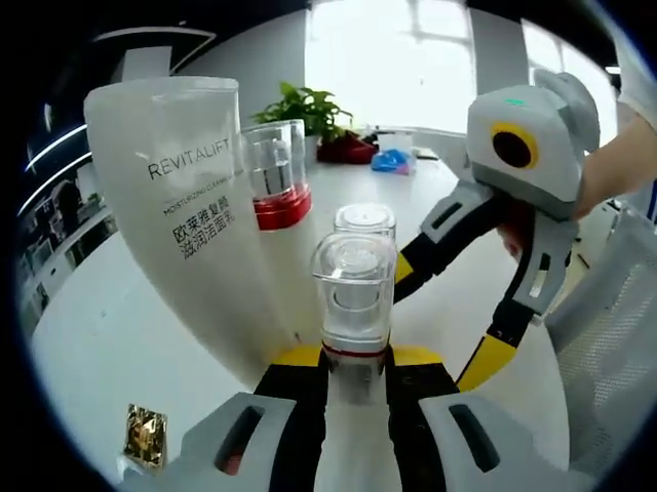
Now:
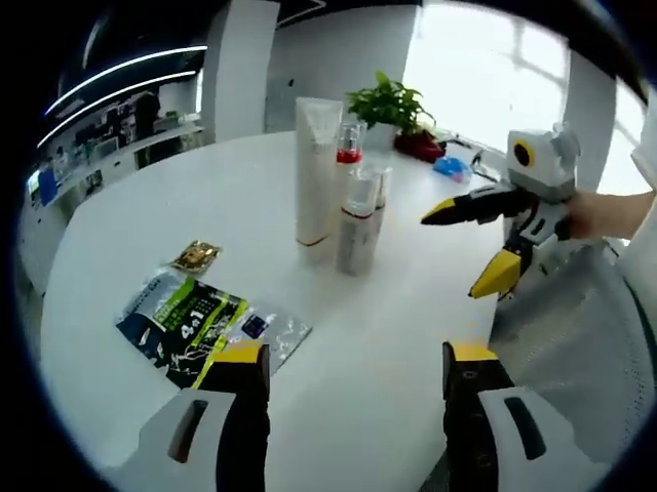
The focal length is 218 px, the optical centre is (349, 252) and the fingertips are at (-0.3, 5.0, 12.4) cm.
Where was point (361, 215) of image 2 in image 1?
[372, 352]
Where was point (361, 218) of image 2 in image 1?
[373, 356]
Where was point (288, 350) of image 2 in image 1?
out of view
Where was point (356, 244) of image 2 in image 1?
[372, 382]
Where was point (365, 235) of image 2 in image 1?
[380, 367]
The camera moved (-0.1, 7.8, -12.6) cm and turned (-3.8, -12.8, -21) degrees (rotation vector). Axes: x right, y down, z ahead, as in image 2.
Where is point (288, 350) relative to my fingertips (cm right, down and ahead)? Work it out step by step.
In image 1: out of view, so can't triangulate
Depth by eye ≈ 17.5 cm
Right of the camera ≈ -5.4 cm
Down from the camera ≈ 8.7 cm
From the fingertips = (right, down, depth) − fingertips = (-5.4, 8.7, 17.5) − (-0.3, 5.0, 12.4) = (-5.1, 3.7, 5.1) cm
Would closing now pinch that exact spot? no
